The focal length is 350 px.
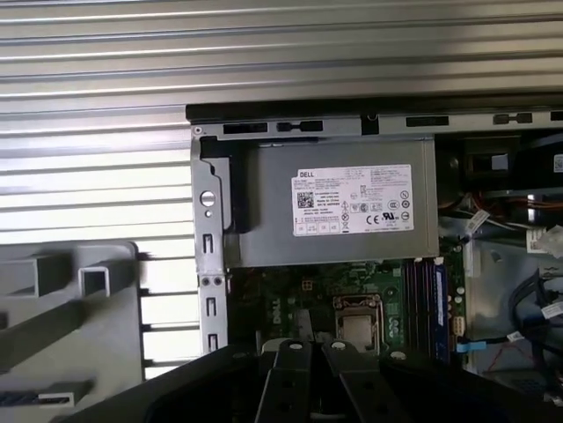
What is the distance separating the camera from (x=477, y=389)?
0.290 ft

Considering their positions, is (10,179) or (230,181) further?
(10,179)

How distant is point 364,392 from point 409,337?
316 mm

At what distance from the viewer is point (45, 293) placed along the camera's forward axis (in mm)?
343

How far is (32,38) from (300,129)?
1.154 ft

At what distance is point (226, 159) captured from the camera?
0.209m

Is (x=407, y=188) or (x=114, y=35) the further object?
(x=114, y=35)

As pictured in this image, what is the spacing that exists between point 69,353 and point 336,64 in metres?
0.425

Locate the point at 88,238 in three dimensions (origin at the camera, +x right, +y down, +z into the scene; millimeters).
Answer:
(-212, 25, 377)

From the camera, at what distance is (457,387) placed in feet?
0.294

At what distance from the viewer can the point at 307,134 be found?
213 mm

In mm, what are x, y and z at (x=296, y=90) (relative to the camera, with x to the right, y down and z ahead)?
(15, -135, 375)

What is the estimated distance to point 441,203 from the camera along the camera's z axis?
374mm

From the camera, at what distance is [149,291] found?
0.379 metres

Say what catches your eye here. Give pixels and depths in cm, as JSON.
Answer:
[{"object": "processor socket", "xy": [356, 322], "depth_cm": 36.6}, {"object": "narrow bluish strip", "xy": [437, 304], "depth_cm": 35.3}, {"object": "tray", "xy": [71, 300], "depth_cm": 37.1}, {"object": "table", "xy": [265, 53], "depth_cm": 37.4}, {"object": "power supply", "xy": [352, 221], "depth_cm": 22.4}]

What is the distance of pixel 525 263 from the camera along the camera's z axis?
387mm

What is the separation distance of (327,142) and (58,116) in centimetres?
31.7
